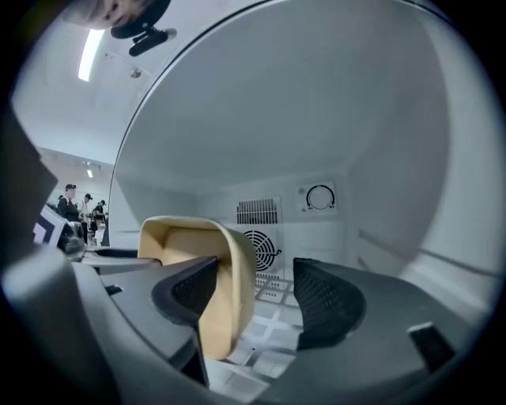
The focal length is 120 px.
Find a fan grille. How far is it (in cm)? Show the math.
Location: (264, 247)
Edge pixels: (256, 230), (268, 268)
Span in pixels = sqrt((268 - 256)^2 + (268 - 230)^2) = 40 px
Physical span: about 7.8 cm
Depth = focal length * physical span / span in pixels = 120 * 7.8 / 40 = 23.4 cm
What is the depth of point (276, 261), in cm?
20.7
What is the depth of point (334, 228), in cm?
17.3
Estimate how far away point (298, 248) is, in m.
0.195
